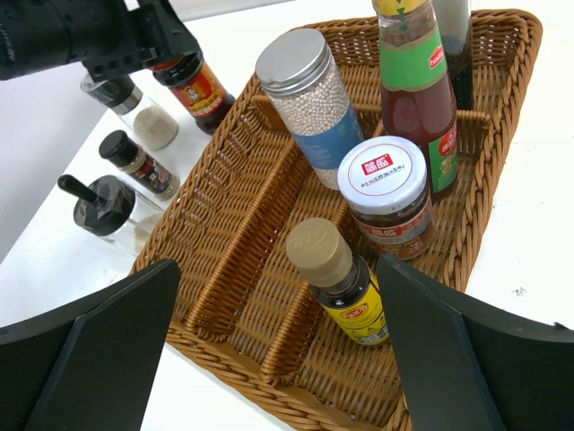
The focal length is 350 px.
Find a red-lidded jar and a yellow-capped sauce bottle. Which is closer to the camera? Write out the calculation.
Red-lidded jar: pixel (188, 76), depth ~ 41.7 cm
Yellow-capped sauce bottle: pixel (342, 278), depth ~ 18.1 cm
Depths: 18.1 < 41.7
Answer: yellow-capped sauce bottle
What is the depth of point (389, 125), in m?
0.260
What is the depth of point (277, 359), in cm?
25.7
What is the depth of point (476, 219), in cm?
24.5
